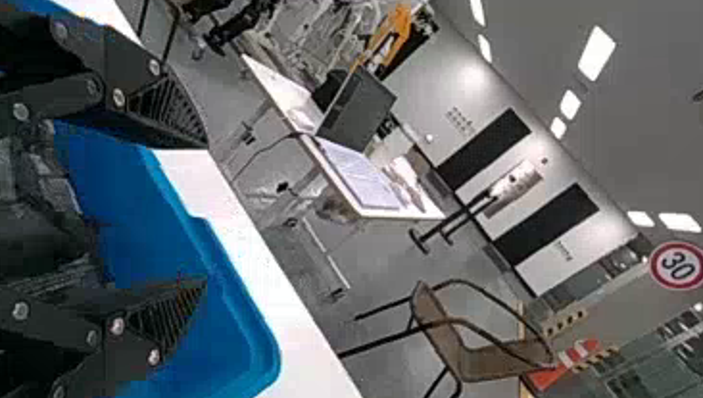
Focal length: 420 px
Comparing pixel (521, 256) and pixel (630, 166), the more distant object is pixel (521, 256).
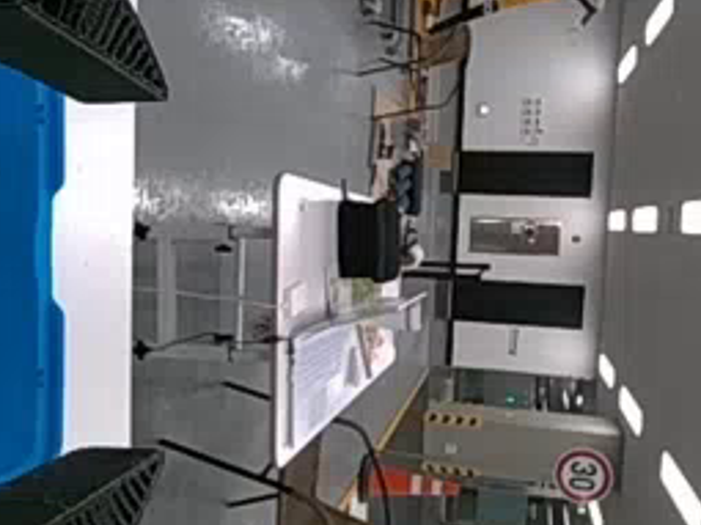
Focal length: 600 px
Comparing pixel (177, 94) and pixel (70, 292), the more distant object is pixel (177, 94).
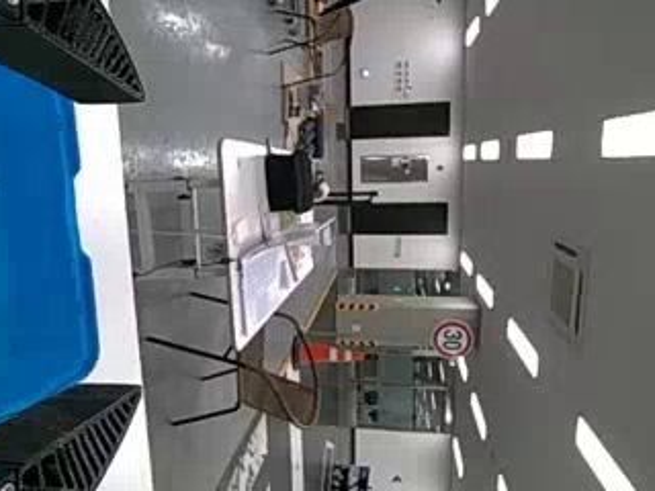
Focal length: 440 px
Comparing pixel (434, 305) and pixel (250, 70), the more distant object is pixel (434, 305).
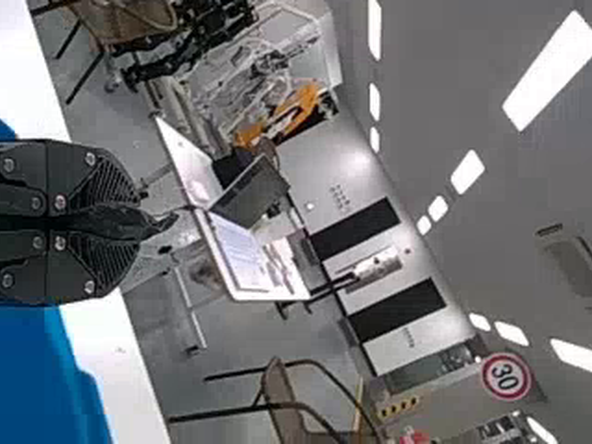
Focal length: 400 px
Comparing pixel (259, 328) and pixel (189, 108), the more distant object is pixel (189, 108).
